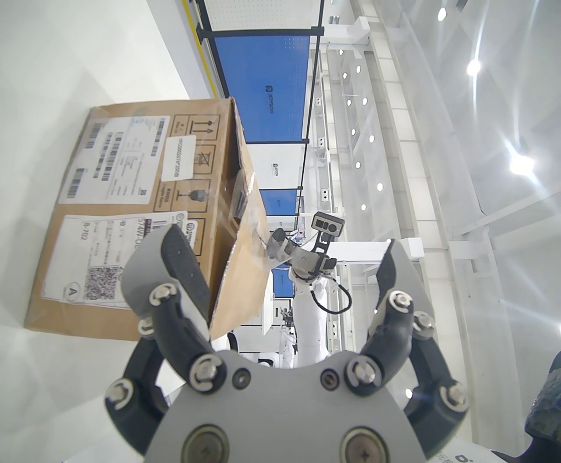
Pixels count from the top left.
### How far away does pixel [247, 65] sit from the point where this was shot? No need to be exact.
216 cm

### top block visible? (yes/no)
no

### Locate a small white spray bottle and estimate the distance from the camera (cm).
not in the image

